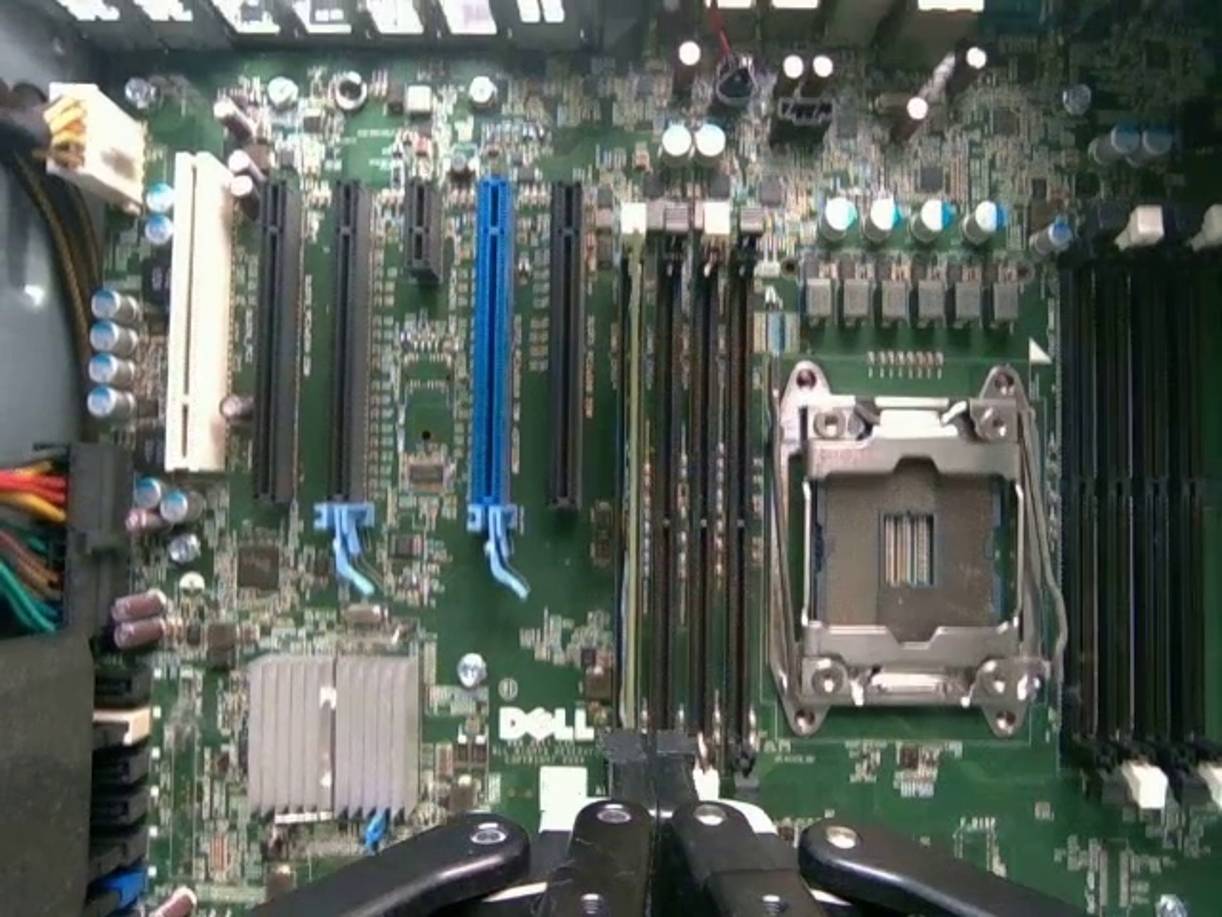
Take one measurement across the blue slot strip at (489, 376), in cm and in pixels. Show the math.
Physical span: about 10.9 cm
Endpoints: (482, 180), (498, 581)
Apparent span = sqrt((498 - 482)^2 + (581 - 180)^2) = 401 px
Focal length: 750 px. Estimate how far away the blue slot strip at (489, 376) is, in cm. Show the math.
Distance = focal length * physical span / apparent span = 750 * 10.9 / 401 = 20.4 cm
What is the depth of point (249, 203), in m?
0.21
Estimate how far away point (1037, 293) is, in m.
0.21
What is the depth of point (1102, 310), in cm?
21.0
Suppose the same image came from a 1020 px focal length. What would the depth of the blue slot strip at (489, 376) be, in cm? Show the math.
Distance = focal length * physical span / apparent span = 1020 * 10.9 / 401 = 27.7 cm
